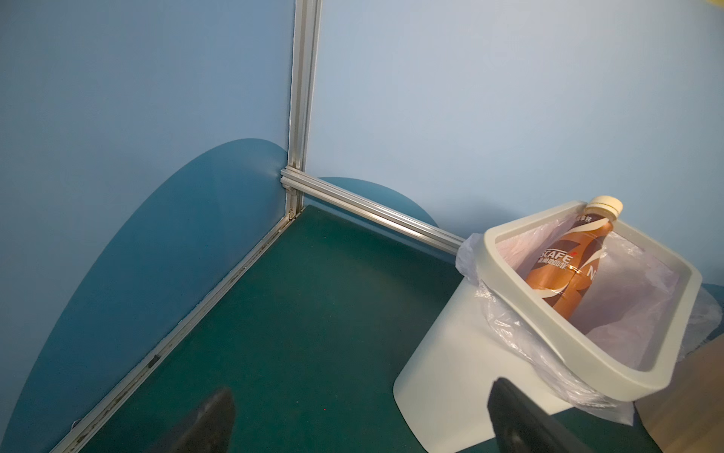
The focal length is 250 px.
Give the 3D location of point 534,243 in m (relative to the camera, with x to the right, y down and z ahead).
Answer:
(0.209, -0.001, 0.299)

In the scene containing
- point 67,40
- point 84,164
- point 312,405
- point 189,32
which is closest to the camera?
point 67,40

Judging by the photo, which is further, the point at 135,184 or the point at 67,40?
the point at 135,184

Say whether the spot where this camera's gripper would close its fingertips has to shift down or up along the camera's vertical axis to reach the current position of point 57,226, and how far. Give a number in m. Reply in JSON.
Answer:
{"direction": "up", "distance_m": 0.066}

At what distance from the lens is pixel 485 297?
19.7cm

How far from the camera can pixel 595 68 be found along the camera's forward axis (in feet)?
1.180

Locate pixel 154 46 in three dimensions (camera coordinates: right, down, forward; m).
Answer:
(-0.195, -0.179, 0.245)

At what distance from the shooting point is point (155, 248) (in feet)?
1.059

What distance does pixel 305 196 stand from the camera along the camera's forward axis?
0.617 m

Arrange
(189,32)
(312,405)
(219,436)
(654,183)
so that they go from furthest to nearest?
(654,183) > (312,405) > (189,32) > (219,436)

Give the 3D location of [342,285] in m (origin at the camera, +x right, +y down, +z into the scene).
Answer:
(-0.028, 0.076, 0.489)

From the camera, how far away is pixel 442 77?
0.423 metres

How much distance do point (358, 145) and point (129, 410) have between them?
20.22 inches

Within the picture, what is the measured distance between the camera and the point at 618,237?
313 millimetres

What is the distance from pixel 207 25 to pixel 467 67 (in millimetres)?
367

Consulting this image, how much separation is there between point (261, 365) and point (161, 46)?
1.199 ft

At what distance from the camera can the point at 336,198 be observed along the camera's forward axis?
56.1 centimetres

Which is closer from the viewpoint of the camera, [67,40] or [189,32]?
[67,40]

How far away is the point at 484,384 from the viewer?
9.04 inches

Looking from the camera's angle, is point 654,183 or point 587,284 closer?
point 587,284

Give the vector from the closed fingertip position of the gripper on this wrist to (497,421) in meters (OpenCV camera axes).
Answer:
(0.048, 0.004, -0.009)

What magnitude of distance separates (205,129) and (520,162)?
508mm

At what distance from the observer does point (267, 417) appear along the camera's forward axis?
1.059 feet

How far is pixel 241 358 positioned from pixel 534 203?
1.845 feet

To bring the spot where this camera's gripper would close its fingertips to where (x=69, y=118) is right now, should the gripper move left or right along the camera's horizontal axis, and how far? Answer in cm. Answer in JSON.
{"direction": "left", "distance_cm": 22.9}

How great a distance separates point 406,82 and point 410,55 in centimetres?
3.6

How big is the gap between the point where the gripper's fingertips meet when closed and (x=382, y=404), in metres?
0.319
